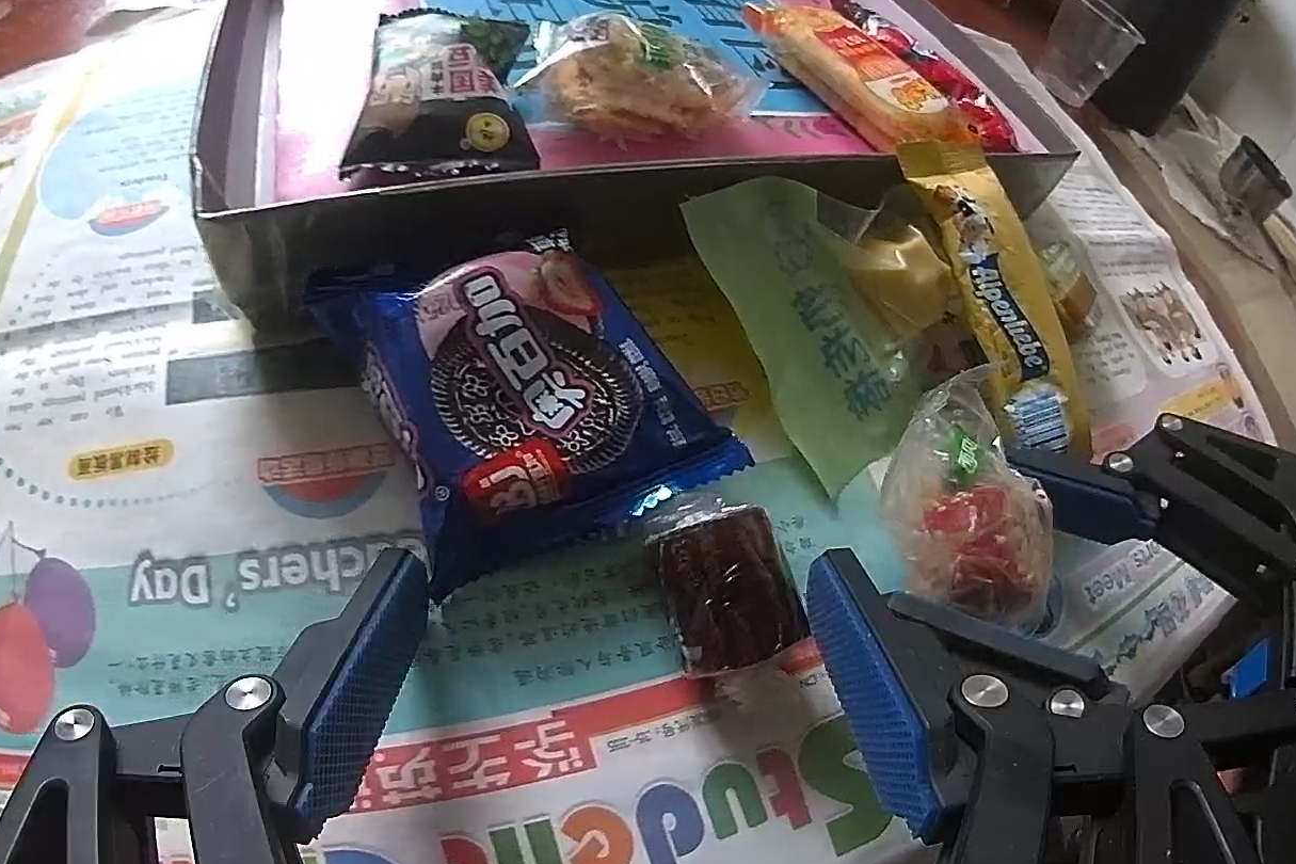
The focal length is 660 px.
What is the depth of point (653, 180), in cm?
14.6
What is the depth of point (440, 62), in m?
0.162
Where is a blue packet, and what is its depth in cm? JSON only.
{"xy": [539, 414], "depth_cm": 12.3}
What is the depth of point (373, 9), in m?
0.215
